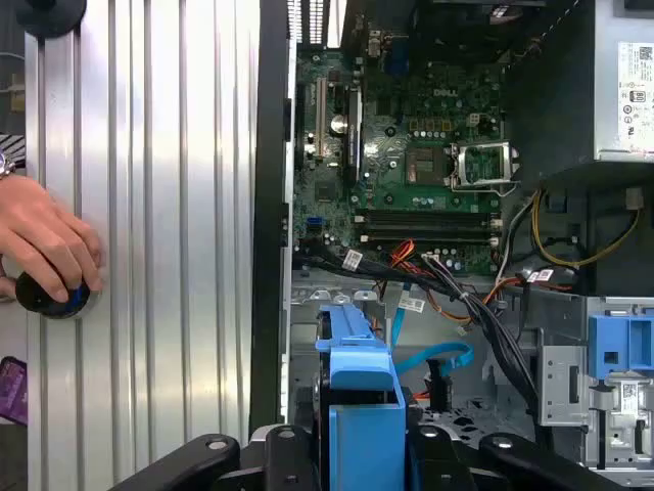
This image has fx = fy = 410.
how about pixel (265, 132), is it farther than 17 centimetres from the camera Yes
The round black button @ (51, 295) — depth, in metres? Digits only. 0.389
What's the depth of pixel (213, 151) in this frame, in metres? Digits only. 0.458
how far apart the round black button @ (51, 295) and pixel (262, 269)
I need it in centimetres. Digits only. 24.7
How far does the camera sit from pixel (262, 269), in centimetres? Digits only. 28.4
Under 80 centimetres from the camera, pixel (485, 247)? Yes
